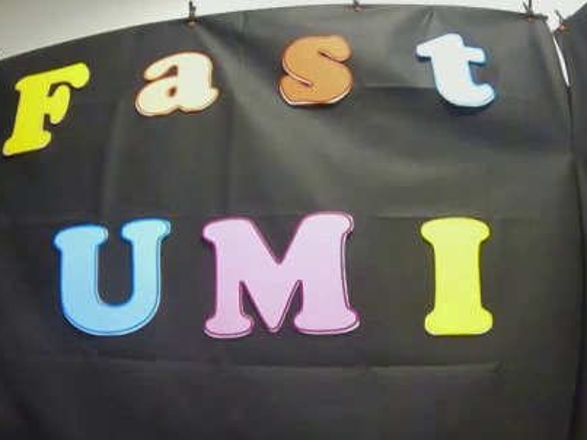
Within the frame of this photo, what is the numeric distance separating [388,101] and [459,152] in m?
0.237

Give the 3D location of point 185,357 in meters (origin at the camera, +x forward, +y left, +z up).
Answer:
(1.035, 0.253, -0.354)

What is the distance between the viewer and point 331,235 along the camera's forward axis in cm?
110.0

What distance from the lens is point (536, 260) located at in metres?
1.035

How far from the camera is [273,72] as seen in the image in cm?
124.6

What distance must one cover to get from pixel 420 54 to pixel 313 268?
0.737 metres

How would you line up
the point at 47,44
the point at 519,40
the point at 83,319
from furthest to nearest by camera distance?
1. the point at 47,44
2. the point at 519,40
3. the point at 83,319

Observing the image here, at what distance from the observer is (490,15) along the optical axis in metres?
1.253

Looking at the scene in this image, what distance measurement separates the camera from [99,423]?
1.000 metres

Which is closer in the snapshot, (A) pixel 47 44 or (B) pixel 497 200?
(B) pixel 497 200

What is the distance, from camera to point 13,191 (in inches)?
47.58

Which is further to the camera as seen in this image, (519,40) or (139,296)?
(519,40)

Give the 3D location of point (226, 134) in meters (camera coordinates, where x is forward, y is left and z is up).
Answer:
(1.201, 0.172, 0.253)

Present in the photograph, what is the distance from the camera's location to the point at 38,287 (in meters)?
1.118

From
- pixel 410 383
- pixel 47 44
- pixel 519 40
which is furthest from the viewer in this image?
pixel 47 44

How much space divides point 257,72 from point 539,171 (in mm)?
798

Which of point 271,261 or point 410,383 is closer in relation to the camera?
point 410,383

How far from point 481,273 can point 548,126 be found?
0.507 metres

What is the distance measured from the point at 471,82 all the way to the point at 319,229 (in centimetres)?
62.2

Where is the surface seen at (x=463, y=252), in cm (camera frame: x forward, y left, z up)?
(105.8, -39.5, -8.0)

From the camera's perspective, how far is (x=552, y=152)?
111.1cm

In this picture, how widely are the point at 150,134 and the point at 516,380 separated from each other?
1.155m

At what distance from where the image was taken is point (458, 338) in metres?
0.997
